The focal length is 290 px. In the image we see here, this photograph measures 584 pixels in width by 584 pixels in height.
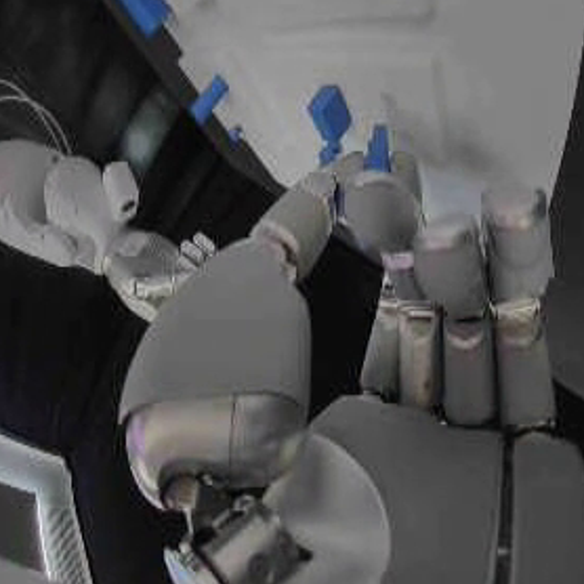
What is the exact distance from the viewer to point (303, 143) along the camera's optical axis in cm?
23.9

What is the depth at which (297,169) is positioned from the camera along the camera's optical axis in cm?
30.8

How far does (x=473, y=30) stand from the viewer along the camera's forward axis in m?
0.060

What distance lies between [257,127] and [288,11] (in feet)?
0.570

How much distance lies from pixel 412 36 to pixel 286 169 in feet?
0.910

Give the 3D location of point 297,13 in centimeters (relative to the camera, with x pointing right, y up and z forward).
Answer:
(-0.2, 10.2, 10.4)

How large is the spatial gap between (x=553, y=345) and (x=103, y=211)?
0.521m

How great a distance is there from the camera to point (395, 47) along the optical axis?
0.090 m

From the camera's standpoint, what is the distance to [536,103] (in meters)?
0.060

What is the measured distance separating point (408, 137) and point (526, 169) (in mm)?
57

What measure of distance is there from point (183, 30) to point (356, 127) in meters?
0.225

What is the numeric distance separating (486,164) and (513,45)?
0.177 feet

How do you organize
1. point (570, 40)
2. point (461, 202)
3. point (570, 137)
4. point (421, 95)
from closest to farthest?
point (570, 40), point (570, 137), point (421, 95), point (461, 202)

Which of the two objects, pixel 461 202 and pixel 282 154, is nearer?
pixel 461 202

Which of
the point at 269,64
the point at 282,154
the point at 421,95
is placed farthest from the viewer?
the point at 282,154

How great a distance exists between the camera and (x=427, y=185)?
5.86 inches

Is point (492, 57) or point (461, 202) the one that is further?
point (461, 202)

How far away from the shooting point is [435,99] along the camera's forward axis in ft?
0.290

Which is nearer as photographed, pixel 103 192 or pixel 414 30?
pixel 414 30

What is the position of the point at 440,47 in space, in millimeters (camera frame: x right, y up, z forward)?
(51, 71, 75)

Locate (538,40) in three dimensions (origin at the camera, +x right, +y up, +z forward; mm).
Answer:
(70, 57, 45)

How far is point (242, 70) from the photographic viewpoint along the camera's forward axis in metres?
0.202

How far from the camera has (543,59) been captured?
0.048m
